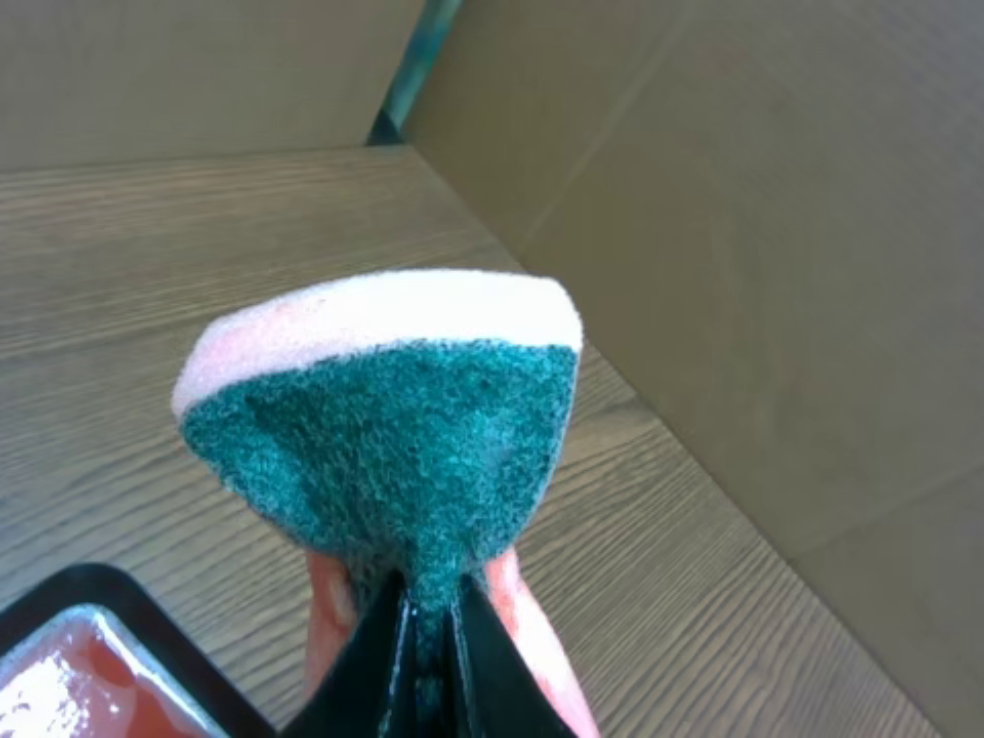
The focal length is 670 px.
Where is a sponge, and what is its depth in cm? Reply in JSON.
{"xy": [376, 390], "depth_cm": 8.1}
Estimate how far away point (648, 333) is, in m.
0.606
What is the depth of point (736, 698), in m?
0.458
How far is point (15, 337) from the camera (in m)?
0.406
